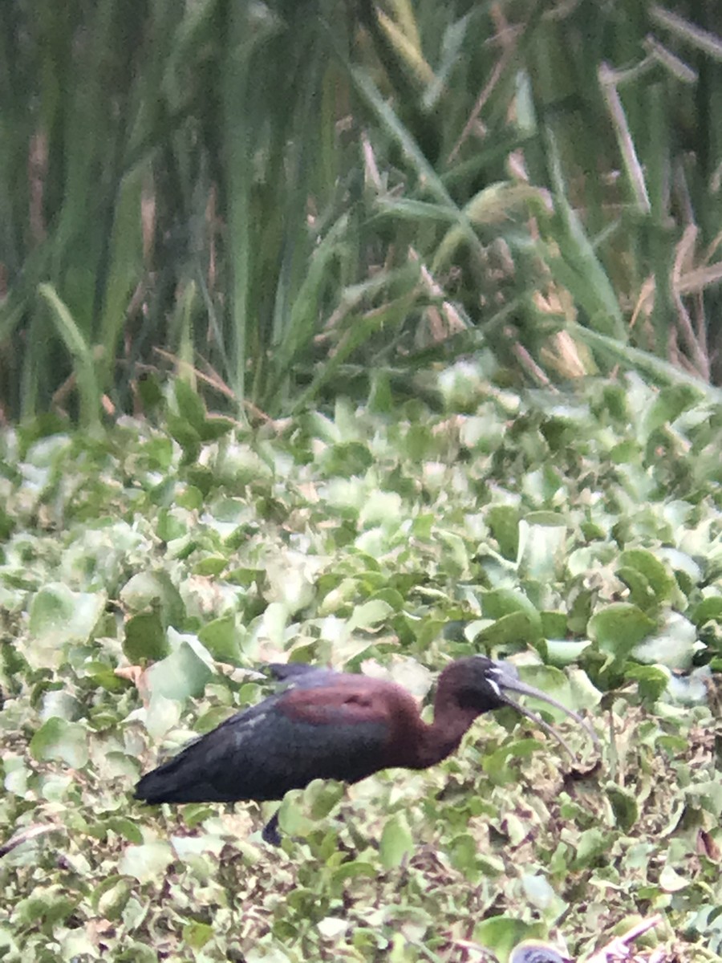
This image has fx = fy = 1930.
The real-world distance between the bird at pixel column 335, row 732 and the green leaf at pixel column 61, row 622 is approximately 0.4 meters.
